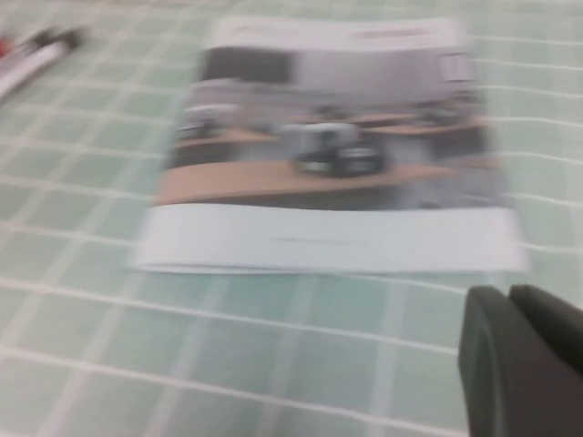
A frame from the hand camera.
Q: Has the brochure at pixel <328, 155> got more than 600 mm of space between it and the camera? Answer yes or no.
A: No.
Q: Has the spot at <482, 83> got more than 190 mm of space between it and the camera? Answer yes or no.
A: Yes.
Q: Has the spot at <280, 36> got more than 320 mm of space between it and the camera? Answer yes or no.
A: Yes.
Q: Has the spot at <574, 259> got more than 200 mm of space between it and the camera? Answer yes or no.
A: Yes.
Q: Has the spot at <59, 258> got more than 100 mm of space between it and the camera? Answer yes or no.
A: Yes.
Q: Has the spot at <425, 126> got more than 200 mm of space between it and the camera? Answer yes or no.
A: Yes.
